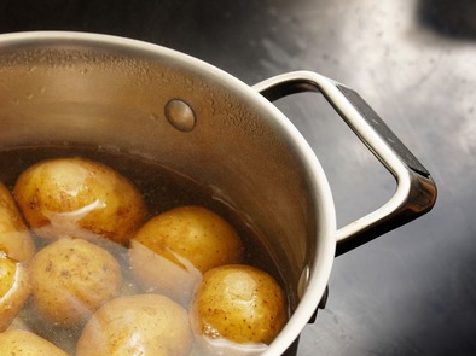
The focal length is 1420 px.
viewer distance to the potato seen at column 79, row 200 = 24.4 in
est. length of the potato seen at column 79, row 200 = 2.4 in
